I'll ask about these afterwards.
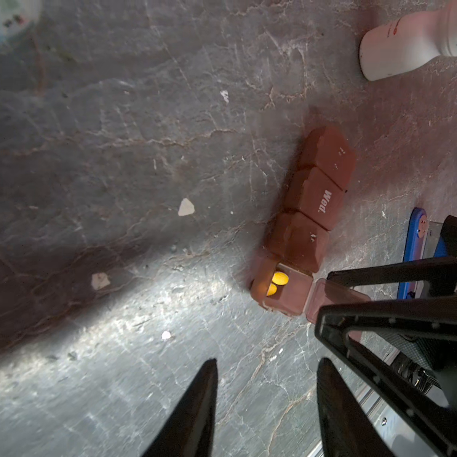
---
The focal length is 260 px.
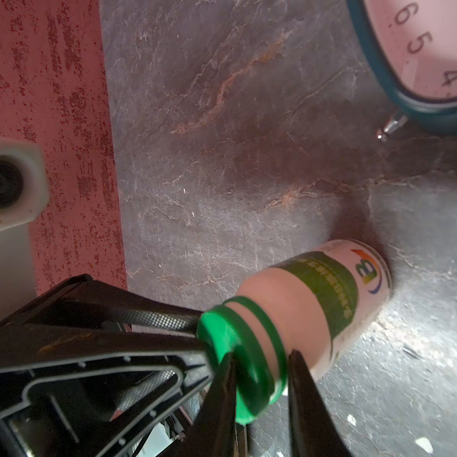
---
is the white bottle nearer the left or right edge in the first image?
right
